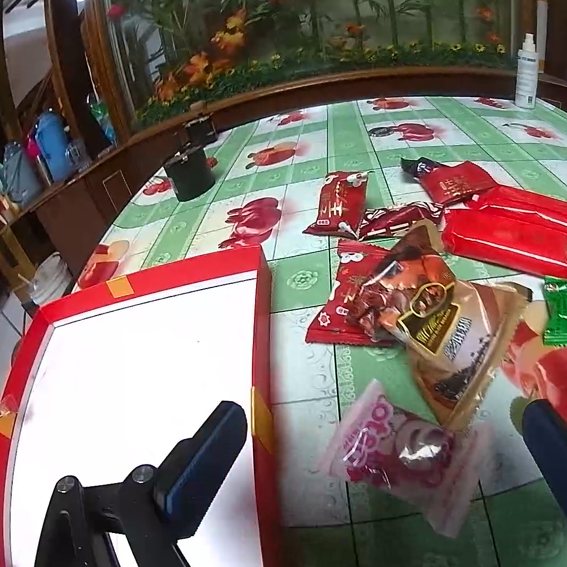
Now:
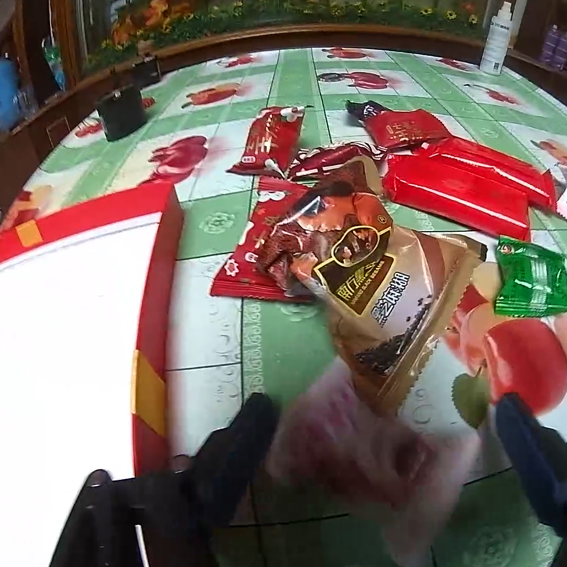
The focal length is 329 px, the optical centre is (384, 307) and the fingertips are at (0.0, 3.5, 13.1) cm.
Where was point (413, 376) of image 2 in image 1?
[478, 400]
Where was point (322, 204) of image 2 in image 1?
[398, 267]
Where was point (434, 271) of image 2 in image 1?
[490, 315]
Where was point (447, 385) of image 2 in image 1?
[505, 406]
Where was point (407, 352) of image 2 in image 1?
[472, 381]
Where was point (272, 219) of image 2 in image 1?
[356, 278]
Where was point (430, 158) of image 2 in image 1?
[481, 210]
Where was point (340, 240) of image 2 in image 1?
[416, 297]
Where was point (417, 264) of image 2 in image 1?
[477, 310]
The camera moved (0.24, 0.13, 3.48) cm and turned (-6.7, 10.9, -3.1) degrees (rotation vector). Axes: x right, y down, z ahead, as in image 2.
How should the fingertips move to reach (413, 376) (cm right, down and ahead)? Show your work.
In image 1: (478, 400)
Lens distortion: too large to triangulate
Depth ≈ 12.5 cm
Right of the camera = (x − centre x) × depth ÷ focal length = (413 − 384) × 12.5 ÷ 329 = 1.1 cm
Down from the camera = (y − centre y) × depth ÷ focal length = (376 − 307) × 12.5 ÷ 329 = 2.6 cm
Offset = (right, down, depth) − fingertips = (1.1, 2.6, 12.5) − (0.0, 3.5, 13.1) = (1.1, -0.9, -0.6) cm
Between the fingers? yes
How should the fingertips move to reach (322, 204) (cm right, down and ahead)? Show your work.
In image 1: (398, 267)
Lens distortion: too large to triangulate
Depth ≈ 12.5 cm
Right of the camera ≈ -2.4 cm
Down from the camera ≈ -4.1 cm
Offset = (right, down, depth) − fingertips = (-2.4, -4.1, 12.5) − (0.0, 3.5, 13.1) = (-2.4, -7.6, -0.6) cm
Between the fingers? no
